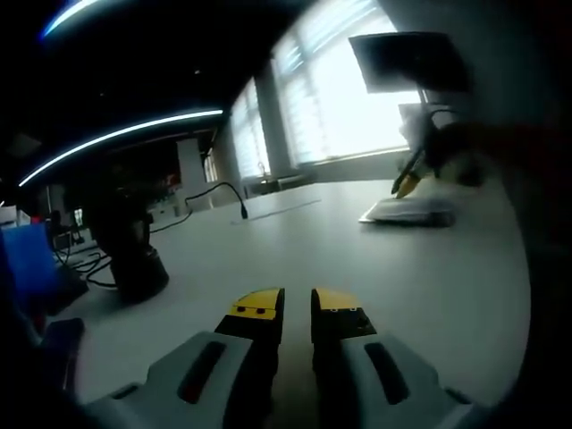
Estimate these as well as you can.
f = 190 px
depth of the surface at (180, 156)
4.16 m.
depth of the surface at (381, 345)
0.05 m.
depth of the surface at (248, 257)
0.28 m.
depth of the surface at (281, 118)
2.25 m.
depth of the surface at (271, 171)
2.79 m.
depth of the surface at (250, 314)
0.08 m.
